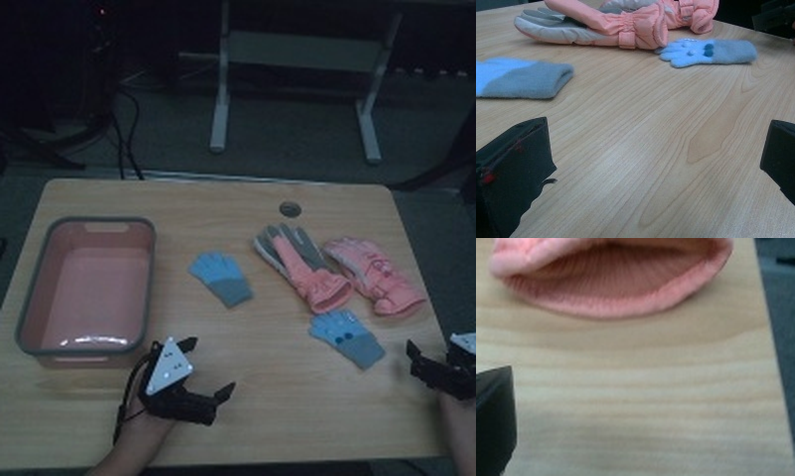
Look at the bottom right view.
What's the 3D distance pixel 637,347 to pixel 698,242? Measure in cm. Leave out the unit.
5.1

Which one is closer to the lens, pixel 698,242 or pixel 681,453, in this image?
pixel 681,453

Pixel 637,347 is it farther from camera than pixel 770,282? True or false?
False.

